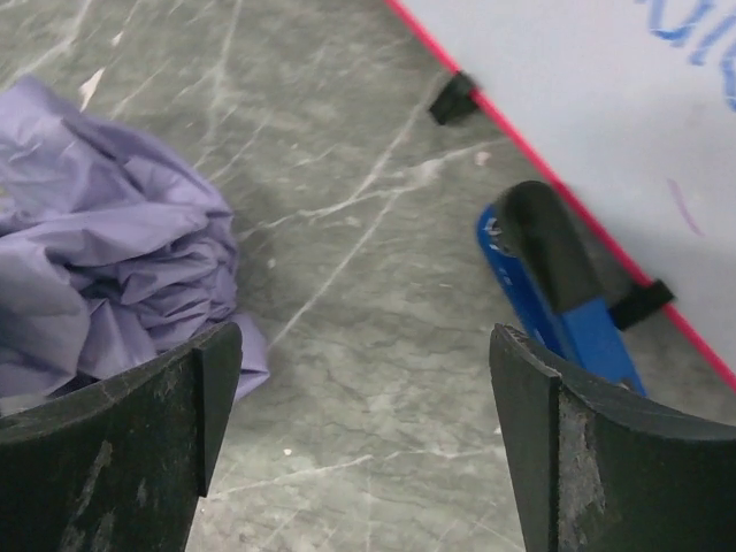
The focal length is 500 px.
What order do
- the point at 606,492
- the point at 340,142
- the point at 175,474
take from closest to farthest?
the point at 606,492 → the point at 175,474 → the point at 340,142

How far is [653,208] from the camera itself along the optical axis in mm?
237

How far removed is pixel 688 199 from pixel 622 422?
19.9cm

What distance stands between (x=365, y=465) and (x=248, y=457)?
0.066 metres

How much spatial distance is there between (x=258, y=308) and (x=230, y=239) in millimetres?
44

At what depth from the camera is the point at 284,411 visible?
28.4 centimetres

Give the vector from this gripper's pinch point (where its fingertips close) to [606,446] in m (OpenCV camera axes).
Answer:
(0.035, 0.007, -0.079)

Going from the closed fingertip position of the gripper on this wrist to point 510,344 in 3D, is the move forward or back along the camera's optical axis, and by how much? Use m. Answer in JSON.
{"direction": "back", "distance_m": 0.026}

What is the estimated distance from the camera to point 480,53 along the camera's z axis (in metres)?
0.275

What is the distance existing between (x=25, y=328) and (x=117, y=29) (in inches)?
8.92

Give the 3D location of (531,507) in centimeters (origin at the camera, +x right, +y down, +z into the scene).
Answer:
(3.6, 5.0, 10.6)

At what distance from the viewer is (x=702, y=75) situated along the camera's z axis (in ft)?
0.681

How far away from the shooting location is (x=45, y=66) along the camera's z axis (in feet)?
1.128

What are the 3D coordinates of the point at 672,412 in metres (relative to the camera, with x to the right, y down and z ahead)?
(0.049, 0.022, 0.078)

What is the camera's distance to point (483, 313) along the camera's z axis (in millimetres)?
283

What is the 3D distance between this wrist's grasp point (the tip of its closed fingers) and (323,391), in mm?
145

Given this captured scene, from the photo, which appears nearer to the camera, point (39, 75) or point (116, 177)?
point (116, 177)

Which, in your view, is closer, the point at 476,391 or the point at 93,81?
the point at 476,391

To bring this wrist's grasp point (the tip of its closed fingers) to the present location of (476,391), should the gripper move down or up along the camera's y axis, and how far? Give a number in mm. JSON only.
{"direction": "down", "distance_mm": 46}

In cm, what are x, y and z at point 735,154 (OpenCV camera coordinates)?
(15.8, -5.2, 20.7)

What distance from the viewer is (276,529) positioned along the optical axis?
0.272 meters

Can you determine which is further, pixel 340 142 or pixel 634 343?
pixel 340 142

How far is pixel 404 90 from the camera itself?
0.313 metres

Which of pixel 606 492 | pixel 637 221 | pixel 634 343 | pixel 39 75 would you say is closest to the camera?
pixel 606 492

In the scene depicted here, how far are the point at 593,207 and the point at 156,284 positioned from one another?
22.9 cm

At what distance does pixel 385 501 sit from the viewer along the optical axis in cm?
26.9

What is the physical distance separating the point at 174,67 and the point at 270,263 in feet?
0.501
